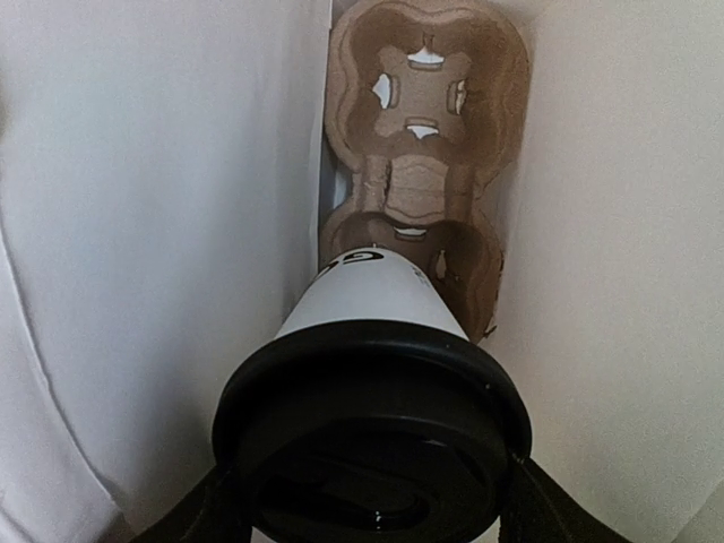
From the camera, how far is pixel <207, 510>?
It's about 6.2cm away.
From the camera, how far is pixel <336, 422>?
It's about 6.7cm away.
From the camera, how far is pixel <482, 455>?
It's about 6.9cm away.
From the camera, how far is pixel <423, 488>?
It's about 7.4cm away.
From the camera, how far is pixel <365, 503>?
It's about 7.8cm away.
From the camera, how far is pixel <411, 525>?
It's about 7.9cm away.
